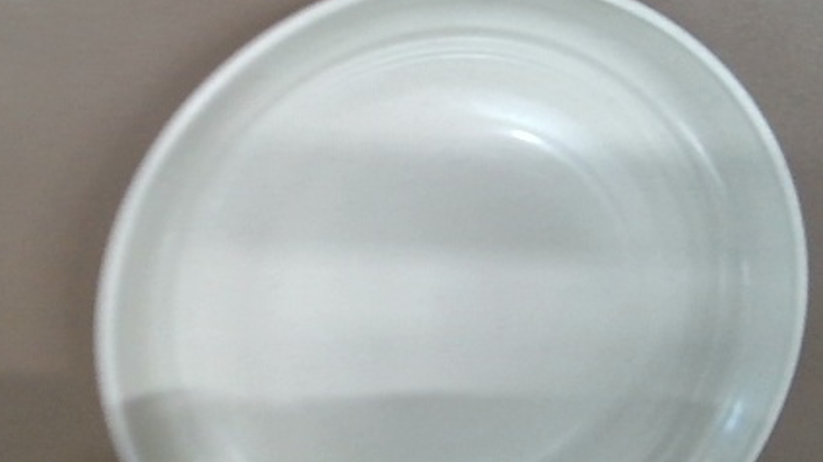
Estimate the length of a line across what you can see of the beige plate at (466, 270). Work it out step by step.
True size ~ 19.4 cm
Edge pixels: (120, 212), (801, 337)
Size in the image = sqrt((801 - 120)**2 + (337 - 212)**2) = 692 px
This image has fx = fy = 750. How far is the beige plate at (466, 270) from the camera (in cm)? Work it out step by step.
Distance from the camera = focal length * true size / size in the image = 750 * 19.4 / 692 = 21.0 cm
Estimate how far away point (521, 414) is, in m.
0.237
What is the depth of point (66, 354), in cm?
22.2
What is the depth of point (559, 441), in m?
0.241
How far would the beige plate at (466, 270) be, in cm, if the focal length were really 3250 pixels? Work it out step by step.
Distance from the camera = focal length * true size / size in the image = 3250 * 19.4 / 692 = 91.1 cm
